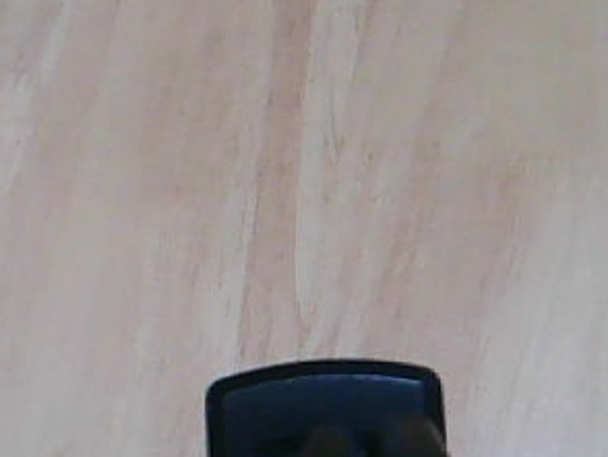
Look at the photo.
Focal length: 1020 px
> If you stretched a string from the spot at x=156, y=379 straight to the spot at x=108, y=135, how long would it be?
About 72 mm
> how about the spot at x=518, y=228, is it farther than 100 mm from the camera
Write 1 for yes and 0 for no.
1
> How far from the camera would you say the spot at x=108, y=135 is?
About 279 mm
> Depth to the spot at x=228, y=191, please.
About 267 mm
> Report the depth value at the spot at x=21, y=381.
About 251 mm
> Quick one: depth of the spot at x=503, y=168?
About 260 mm
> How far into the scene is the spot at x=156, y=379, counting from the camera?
About 247 mm
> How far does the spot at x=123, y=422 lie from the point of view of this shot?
About 243 mm
